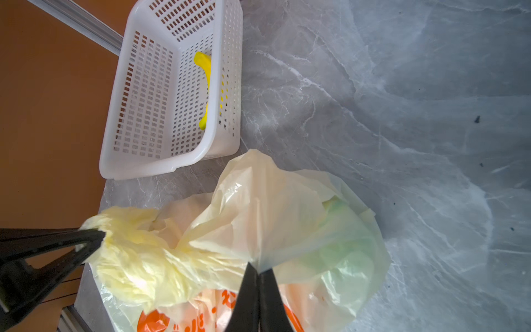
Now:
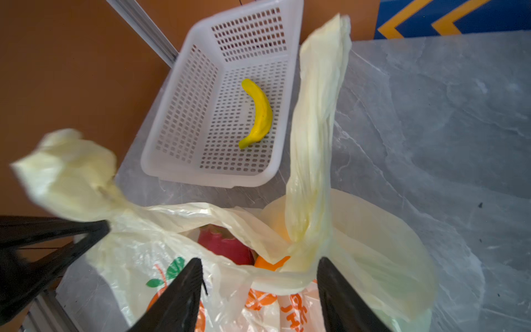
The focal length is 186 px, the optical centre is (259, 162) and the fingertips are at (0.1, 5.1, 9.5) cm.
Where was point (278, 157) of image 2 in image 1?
[212, 123]
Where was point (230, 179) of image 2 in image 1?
[171, 162]
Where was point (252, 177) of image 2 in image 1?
[191, 154]
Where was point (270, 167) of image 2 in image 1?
[206, 137]
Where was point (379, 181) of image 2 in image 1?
[350, 124]
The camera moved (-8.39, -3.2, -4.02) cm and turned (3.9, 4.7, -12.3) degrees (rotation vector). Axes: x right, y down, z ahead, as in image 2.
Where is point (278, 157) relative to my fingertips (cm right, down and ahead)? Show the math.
Same point in image 1: (212, 123)
Lens distortion: small
With the camera's turn undone = (212, 123) rotated by (-3.9, -4.7, 12.3) degrees = (204, 124)
Shift in x = 204 - 278 = -74 px
Pixels from centre = 204 - 259 = -55 px
Depth = (focal length * move right - pixels from centre * move ahead) / shift = (186 * (-8.39) - (-55) * (-4.02)) / (-74) = (-1560.54 - 221.1) / (-74) = -1781.64 / (-74) = 24.1 cm
Right of the camera = (x - centre x) * depth / focal length = (278 - 259) * 24.1 / 186 = 2.5 cm
Down from the camera = (y - centre y) * depth / focal length = (157 - 162) * 24.1 / 186 = -0.6 cm
Offset = (right, down, depth) - fingertips = (2.5, -0.6, 24.1) - (0.1, 5.1, 9.5) = (2.4, -5.7, 14.6) cm
Would closing now pinch that exact spot? no
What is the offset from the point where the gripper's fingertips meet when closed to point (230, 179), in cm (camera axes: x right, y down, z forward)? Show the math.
Same point in image 1: (171, 162)
Lens distortion: small
With the camera's turn undone = (171, 162) rotated by (-3.9, -4.7, 12.3) degrees = (153, 154)
Shift in x = 153 - 230 = -77 px
Pixels from centre = 153 - 259 = -106 px
Depth = (focal length * move right - pixels from centre * move ahead) / shift = (186 * (-8.39) - (-106) * (-4.02)) / (-77) = (-1560.54 - 426.12) / (-77) = -1986.66 / (-77) = 25.8 cm
Right of the camera = (x - centre x) * depth / focal length = (230 - 259) * 25.8 / 186 = -4.0 cm
Down from the camera = (y - centre y) * depth / focal length = (179 - 162) * 25.8 / 186 = 2.4 cm
Offset = (right, down, depth) - fingertips = (-4.0, 2.4, 25.8) - (0.1, 5.1, 9.5) = (-4.1, -2.7, 16.3) cm
Would closing now pinch that exact spot? no
